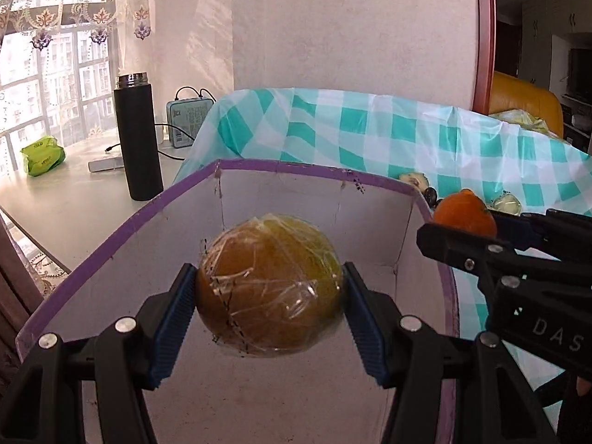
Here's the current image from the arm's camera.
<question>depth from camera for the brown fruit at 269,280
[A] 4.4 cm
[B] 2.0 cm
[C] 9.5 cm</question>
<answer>[C] 9.5 cm</answer>
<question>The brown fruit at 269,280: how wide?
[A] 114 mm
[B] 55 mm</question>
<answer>[B] 55 mm</answer>
